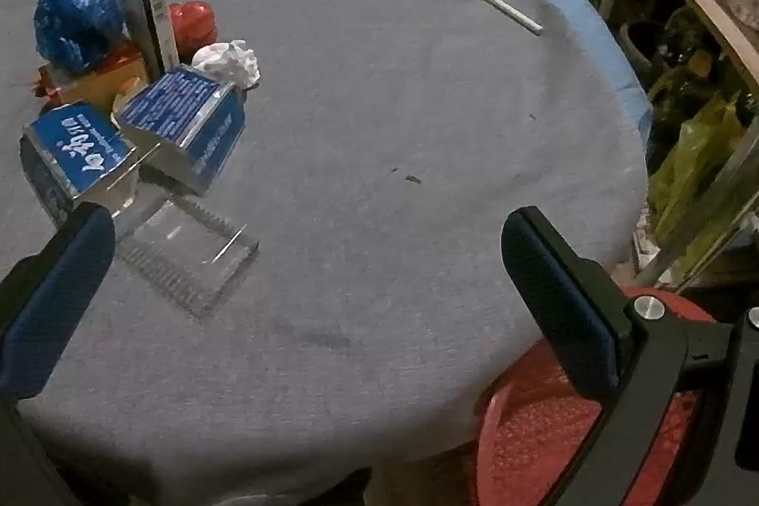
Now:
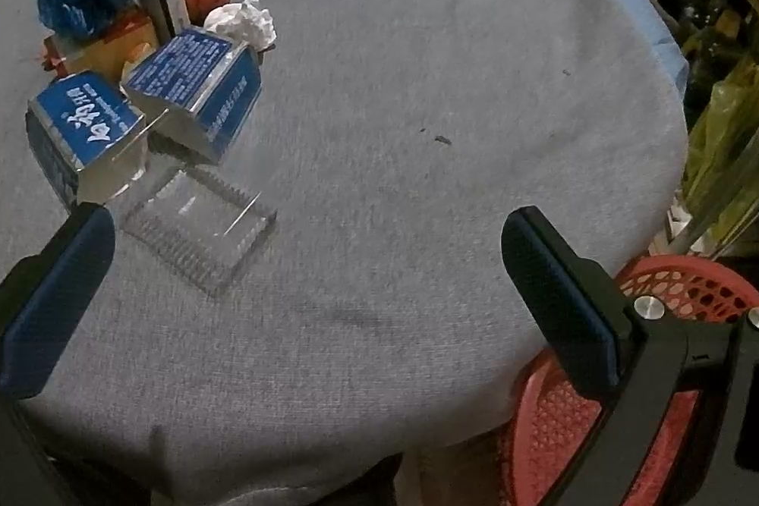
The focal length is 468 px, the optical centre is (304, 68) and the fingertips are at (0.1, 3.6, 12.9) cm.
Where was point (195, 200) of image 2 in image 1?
[181, 229]
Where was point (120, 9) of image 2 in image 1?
[113, 43]
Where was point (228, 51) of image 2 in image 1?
[216, 91]
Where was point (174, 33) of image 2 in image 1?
[164, 70]
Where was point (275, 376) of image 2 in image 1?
[255, 392]
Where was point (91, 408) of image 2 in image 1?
[83, 418]
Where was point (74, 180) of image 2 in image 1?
[68, 206]
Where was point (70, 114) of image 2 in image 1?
[65, 143]
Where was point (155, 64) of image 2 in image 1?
[147, 100]
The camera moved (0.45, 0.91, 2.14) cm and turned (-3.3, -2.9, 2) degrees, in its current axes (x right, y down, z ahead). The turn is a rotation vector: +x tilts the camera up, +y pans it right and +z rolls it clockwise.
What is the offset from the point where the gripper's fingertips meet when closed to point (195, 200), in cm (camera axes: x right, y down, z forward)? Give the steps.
Same point in image 1: (181, 229)
Lens distortion: too large to triangulate
Depth by eye ≈ 25.9 cm
Right of the camera ≈ -6.4 cm
Down from the camera ≈ 7.7 cm
From the fingertips = (right, down, depth) - fingertips = (-6.4, 7.7, 25.9) - (0.1, 3.6, 12.9) = (-6.5, 4.1, 13.0) cm
Between the fingers? no
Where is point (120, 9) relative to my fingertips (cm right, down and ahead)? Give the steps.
Same point in image 1: (113, 43)
Lens distortion: small
Without the rotation = (113, 43) rotated by (3.3, 2.9, -2) degrees = (138, 23)
Disparity in x = 138 - 120 = 18 px
Pixels from centre = 138 - 304 = -166 px
Depth = (focal length · move right - pixels from centre · move ahead) / disparity = (468 · 0.45 - (-166) · 2.14) / 18 = (210.6 - (-355.24)) / 18 = 565.84 / 18 = 31.4 cm
Right of the camera ≈ -13.2 cm
Down from the camera ≈ -4.2 cm
From the fingertips = (right, down, depth) - fingertips = (-13.2, -4.2, 31.4) - (0.1, 3.6, 12.9) = (-13.3, -7.8, 18.5) cm
Between the fingers? no
